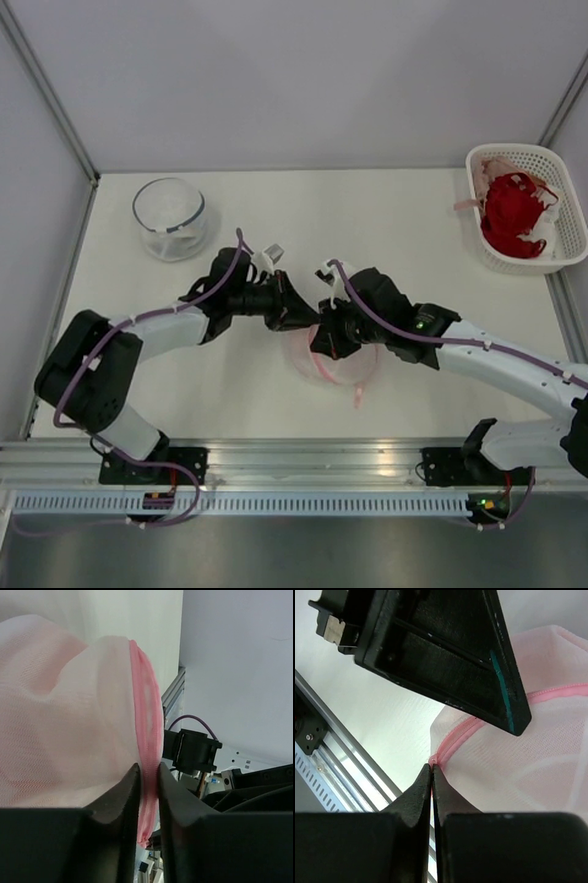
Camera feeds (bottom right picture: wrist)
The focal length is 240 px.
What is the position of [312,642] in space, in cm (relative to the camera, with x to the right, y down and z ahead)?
(-21.0, -15.2, 37.8)

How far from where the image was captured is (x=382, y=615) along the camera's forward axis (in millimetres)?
95

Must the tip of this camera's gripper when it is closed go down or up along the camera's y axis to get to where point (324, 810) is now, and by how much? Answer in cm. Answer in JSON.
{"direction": "down", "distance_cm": 10.4}

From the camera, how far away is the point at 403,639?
0.105 meters

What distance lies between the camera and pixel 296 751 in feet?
1.346

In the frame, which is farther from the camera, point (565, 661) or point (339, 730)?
point (339, 730)

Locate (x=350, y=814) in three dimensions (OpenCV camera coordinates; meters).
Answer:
(-0.013, 0.011, 0.034)

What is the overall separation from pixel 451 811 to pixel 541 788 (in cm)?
14.1

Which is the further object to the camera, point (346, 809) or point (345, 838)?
point (346, 809)

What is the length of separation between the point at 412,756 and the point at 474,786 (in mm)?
139

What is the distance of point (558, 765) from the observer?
0.195 meters

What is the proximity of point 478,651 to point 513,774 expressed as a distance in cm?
11.3

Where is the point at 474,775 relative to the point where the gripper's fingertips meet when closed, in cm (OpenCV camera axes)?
(3.2, 0.9, 3.7)

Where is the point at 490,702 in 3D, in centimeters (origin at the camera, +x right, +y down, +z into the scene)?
(2.5, -1.7, 12.1)

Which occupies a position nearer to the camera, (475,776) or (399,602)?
(399,602)

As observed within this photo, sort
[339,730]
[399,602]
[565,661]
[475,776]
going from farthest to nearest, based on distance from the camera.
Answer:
1. [339,730]
2. [565,661]
3. [475,776]
4. [399,602]

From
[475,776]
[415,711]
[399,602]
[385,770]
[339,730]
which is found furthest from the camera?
[339,730]

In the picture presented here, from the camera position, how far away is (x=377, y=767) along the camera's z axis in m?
0.338

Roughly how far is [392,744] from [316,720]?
14.5 centimetres

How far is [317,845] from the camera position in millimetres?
31

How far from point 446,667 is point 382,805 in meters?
0.274

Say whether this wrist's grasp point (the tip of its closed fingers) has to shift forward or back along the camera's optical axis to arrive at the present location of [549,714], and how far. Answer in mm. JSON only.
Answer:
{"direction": "forward", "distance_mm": 39}

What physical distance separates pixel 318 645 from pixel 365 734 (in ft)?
0.554

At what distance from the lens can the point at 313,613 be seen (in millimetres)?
372

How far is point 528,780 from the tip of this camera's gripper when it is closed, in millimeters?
90

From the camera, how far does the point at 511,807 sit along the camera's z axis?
0.196 meters

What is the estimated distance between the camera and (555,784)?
198 millimetres
